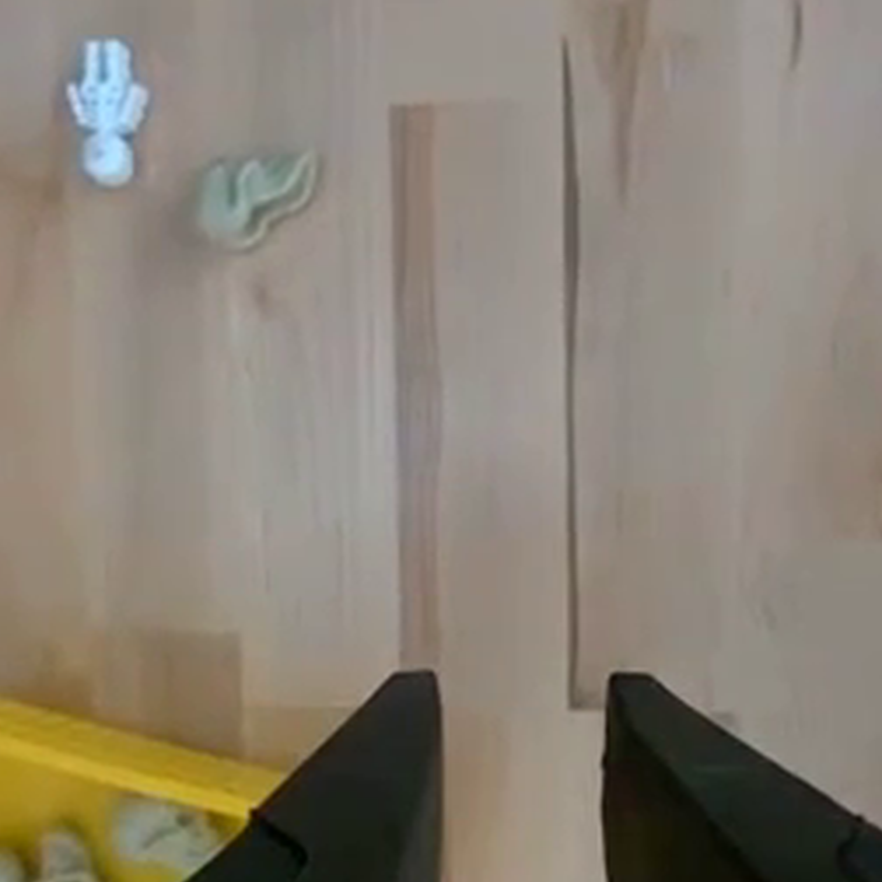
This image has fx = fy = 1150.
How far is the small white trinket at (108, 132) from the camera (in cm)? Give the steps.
Actual span ≈ 3.7 cm
Edges: (108, 40), (108, 187)
Span in the image = 187 - 40 = 147 px
Depth = focal length * actual span / span in the image = 1150 * 3.7 / 147 = 28.9 cm
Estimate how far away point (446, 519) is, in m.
0.29
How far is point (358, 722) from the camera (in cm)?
9.4
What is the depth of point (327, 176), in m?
0.29
